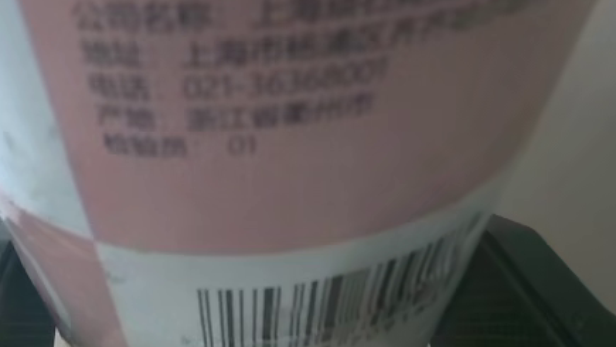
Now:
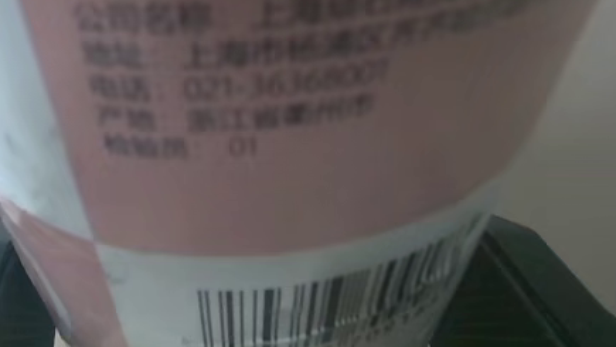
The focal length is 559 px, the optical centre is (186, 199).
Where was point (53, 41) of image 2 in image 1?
moved
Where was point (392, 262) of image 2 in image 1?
on the gripper
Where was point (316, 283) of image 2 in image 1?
moved
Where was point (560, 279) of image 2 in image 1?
on the gripper
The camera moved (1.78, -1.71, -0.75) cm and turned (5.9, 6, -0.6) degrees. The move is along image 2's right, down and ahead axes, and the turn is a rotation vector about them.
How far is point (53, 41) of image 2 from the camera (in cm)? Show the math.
Same point in image 1: it moved, so can't triangulate
Depth by eye: about 4.2 cm
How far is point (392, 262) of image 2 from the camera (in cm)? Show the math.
Same point in image 1: it moves with the camera, so can't triangulate
Depth by eye: about 5.3 cm
